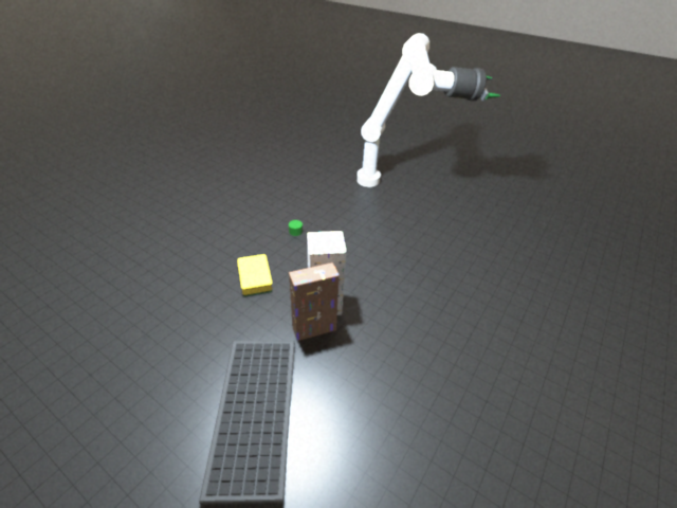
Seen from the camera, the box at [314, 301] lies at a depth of 78.6 centimetres.
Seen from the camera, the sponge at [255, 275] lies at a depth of 95.0 centimetres.
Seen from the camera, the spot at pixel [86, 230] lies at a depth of 110.6 centimetres.
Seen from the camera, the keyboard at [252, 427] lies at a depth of 69.2 centimetres.
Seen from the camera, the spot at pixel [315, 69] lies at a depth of 230.7 centimetres.
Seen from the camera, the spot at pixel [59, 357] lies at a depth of 79.8 centimetres.
